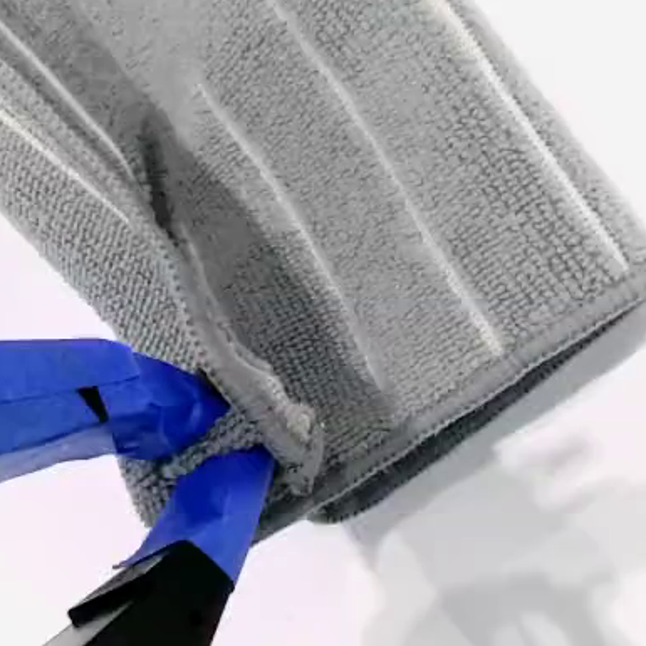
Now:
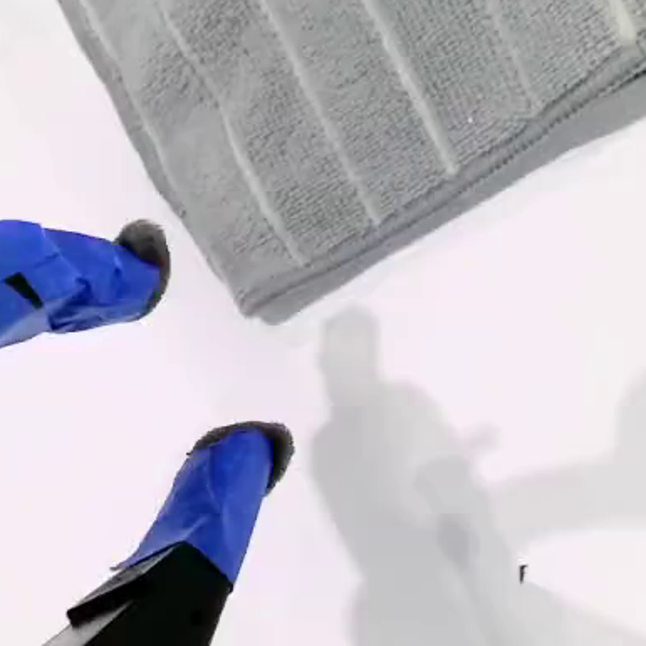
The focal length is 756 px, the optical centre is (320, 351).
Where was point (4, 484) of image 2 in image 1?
out of view
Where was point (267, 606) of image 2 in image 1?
out of view
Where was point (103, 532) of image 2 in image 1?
out of view
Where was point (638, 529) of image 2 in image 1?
out of view
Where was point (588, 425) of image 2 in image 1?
out of view
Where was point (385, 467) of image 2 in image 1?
out of view
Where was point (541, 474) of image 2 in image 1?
out of view
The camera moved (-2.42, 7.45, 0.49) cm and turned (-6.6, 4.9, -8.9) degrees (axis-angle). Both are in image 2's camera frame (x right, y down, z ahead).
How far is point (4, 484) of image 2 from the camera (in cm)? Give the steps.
Match in image 1: out of view, so can't triangulate
Depth by eye ≈ 26.8 cm
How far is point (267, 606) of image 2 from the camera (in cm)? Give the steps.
Match in image 1: out of view, so can't triangulate
Depth by eye ≈ 23.6 cm
